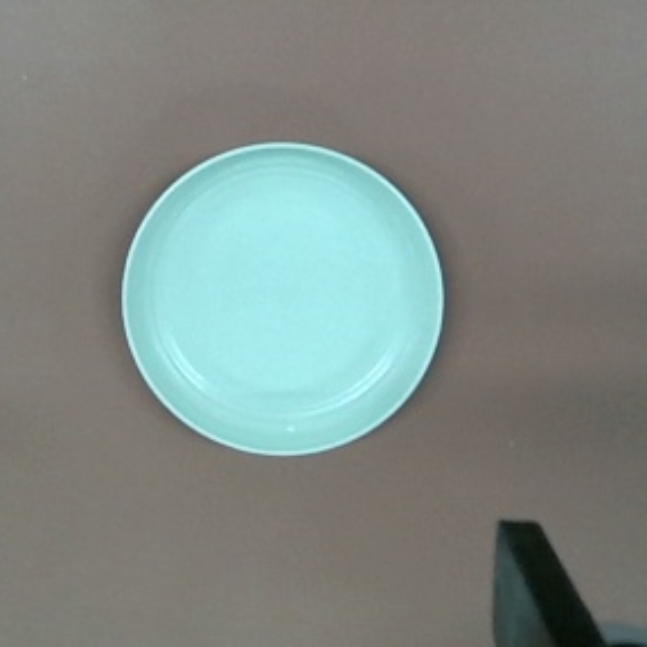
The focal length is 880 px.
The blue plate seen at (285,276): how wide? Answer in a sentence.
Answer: The estimated width of the blue plate seen at (285,276) is 19.9 cm.
